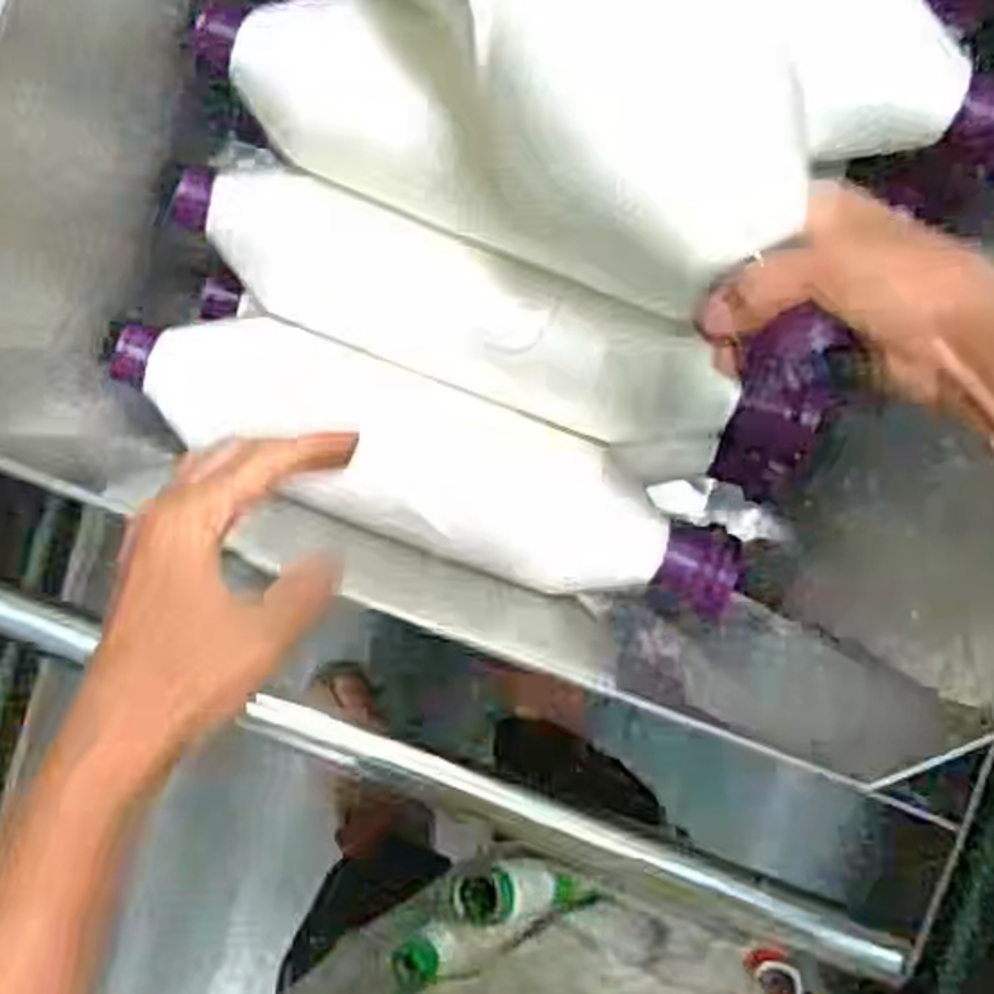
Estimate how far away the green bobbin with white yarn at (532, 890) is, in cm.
56.0
